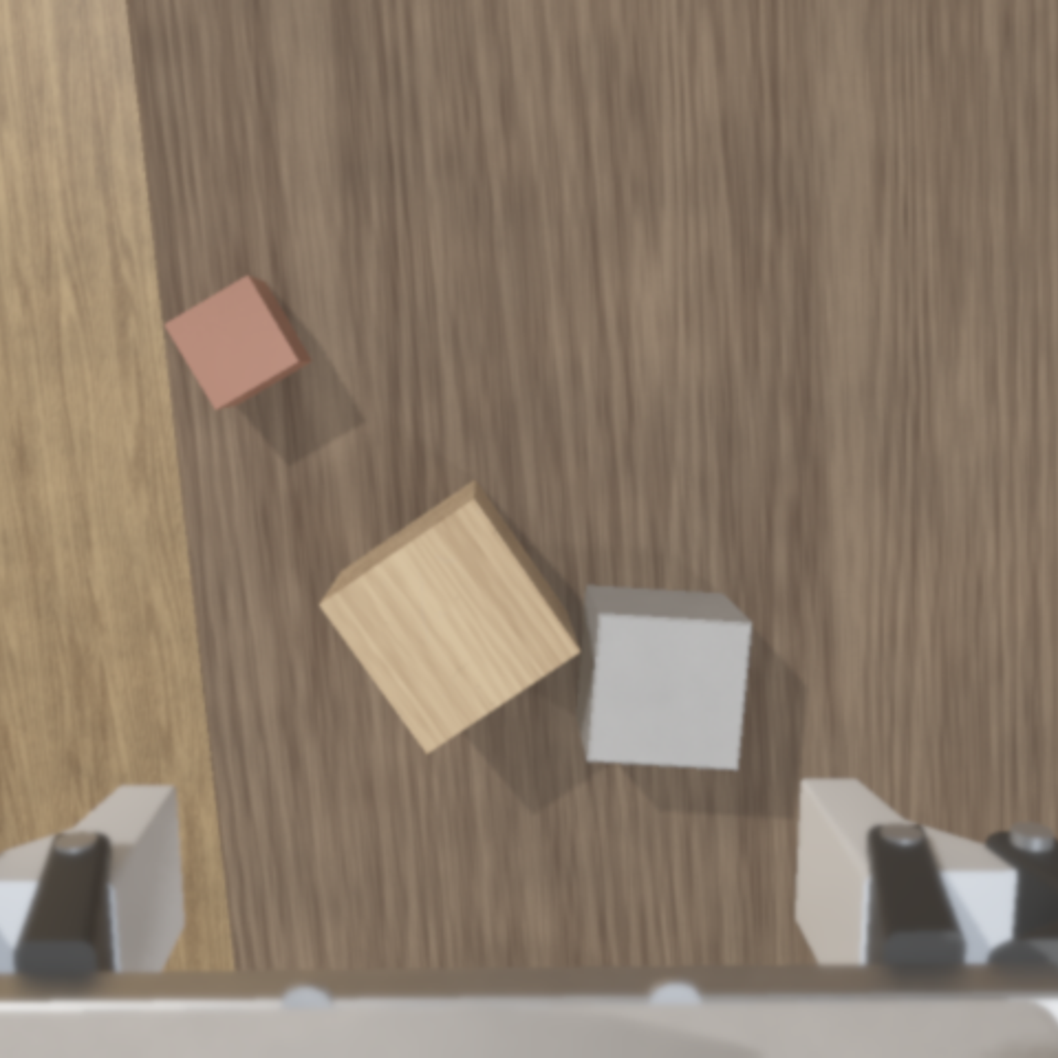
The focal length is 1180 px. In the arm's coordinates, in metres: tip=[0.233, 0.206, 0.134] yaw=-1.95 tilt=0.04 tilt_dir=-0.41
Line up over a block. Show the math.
Block: pixel (450, 618)
Going straight down, the gripper lands at: (486, 584)
Offset right in the picture ≈ -0.011 m
Offset up in the picture ≈ -0.011 m
Picture right, in the arm's axes = (cos(yaw), sin(yaw)) = (cos(-1.95), sin(-1.95)) = (-0.370, -0.929)
Picture up, in the arm's axes = (-sin(yaw), cos(yaw)) = (0.929, -0.370)
Move = offset right × picture right + offset up × picture up = -0.011 × (-0.370, -0.929) + (-0.011) × (0.929, -0.370) = (-0.006, 0.014) m
Goal = tip + move = (0.233, 0.206) + (-0.006, 0.014) = (0.227, 0.220) m
Distance to move = √((-0.006)² + 0.014²) = 0.015 m
Lined up to begin with (within 0.02 m)? 0.015 < 0.02, so yes
